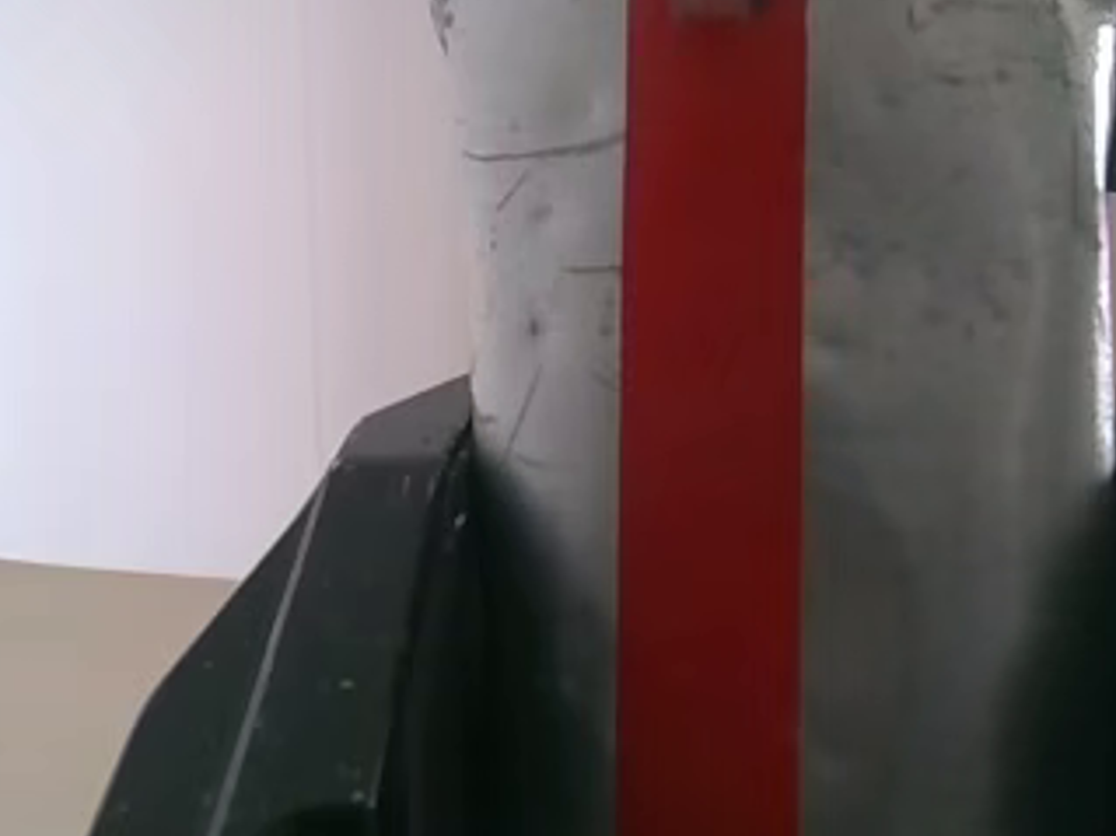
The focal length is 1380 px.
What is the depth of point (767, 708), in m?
0.07
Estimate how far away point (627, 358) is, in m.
0.07
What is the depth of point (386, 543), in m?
0.07
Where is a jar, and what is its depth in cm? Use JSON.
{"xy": [764, 515], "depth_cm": 6.7}
